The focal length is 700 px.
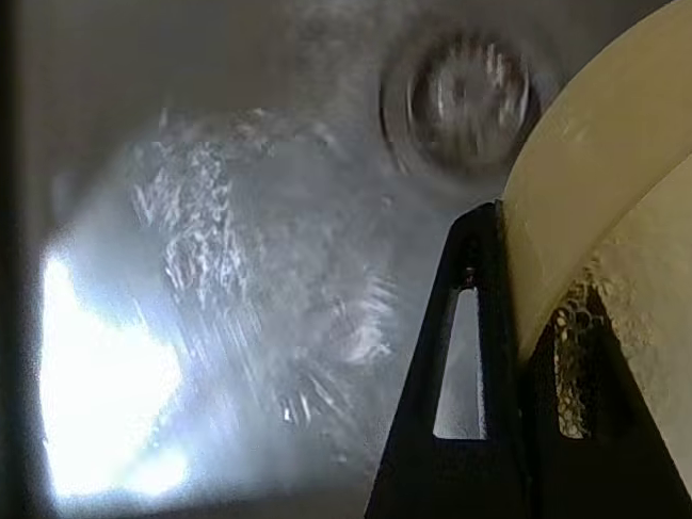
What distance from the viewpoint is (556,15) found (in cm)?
41.3

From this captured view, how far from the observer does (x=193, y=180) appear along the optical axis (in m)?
0.384

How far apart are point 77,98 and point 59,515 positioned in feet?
0.705

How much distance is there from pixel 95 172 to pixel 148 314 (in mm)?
79

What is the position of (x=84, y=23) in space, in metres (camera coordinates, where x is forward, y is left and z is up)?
(0.365, 0.129, 0.118)

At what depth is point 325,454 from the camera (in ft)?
1.342

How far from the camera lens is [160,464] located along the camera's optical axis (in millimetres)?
389

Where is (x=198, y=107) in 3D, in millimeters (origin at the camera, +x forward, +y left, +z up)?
(381, 76, 81)

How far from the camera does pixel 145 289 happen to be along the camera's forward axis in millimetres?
383

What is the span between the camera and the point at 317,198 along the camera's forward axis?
15.65 inches

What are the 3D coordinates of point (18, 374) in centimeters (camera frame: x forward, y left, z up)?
(37.4, 16.4, -5.9)

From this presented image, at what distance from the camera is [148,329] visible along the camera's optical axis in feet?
1.262

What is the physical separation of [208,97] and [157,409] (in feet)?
0.558

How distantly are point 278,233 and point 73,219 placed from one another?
104 millimetres

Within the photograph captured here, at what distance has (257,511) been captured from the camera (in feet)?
1.317

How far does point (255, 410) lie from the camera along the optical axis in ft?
1.309

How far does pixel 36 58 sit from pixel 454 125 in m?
0.223

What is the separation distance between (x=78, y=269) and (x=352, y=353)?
15.3cm
